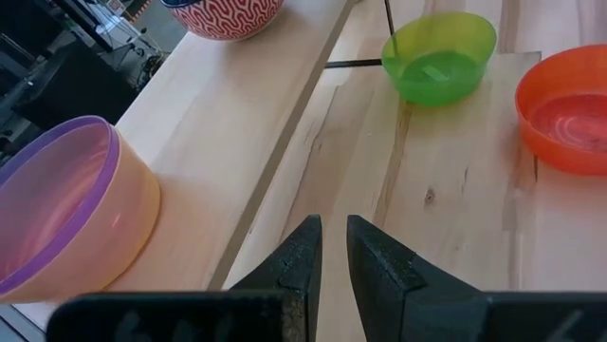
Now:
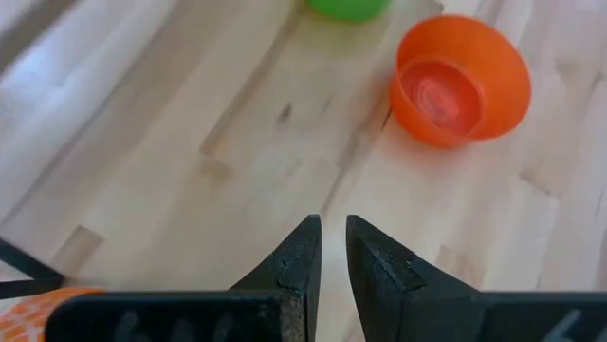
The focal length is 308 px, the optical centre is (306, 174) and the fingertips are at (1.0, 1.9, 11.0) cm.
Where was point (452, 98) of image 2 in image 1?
[601, 122]
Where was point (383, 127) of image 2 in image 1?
[537, 177]
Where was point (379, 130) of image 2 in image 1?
[534, 181]
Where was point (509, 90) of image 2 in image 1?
out of view
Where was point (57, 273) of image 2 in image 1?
out of view
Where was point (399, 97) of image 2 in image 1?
[539, 142]
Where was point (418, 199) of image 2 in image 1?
out of view
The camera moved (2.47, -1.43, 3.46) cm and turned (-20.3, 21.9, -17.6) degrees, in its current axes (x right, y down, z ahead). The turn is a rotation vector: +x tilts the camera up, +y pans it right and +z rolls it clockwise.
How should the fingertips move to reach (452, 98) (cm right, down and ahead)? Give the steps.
Same point in image 1: (601, 122)
Lens distortion: small
With the camera's turn undone = (601, 122) rotated by (20.3, -21.9, 17.6) degrees = (458, 91)
Shift in y = 91 - 98 = -7 px, too small to triangulate
Estimated depth ≈ 29.6 cm
Right of the camera ≈ 14.2 cm
Down from the camera ≈ -7.3 cm
Offset = (right, down, depth) - fingertips = (14.2, -7.3, 29.6) - (1.0, 1.9, 11.0) = (13.2, -9.2, 18.6) cm
Between the fingers? no
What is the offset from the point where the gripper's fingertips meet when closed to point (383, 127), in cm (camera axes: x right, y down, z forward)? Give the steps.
Same point in image 1: (537, 177)
Lens distortion: small, but the point shifts too little to triangulate reliably
Estimated depth ≈ 28.3 cm
Right of the camera = (x - centre x) * depth / focal length = (383 - 306) * 28.3 / 308 = 7.1 cm
Down from the camera = (y - centre y) * depth / focal length = (127 - 174) * 28.3 / 308 = -4.3 cm
Offset = (right, down, depth) - fingertips = (7.1, -4.3, 28.3) - (1.0, 1.9, 11.0) = (6.1, -6.2, 17.3) cm
Between the fingers? no
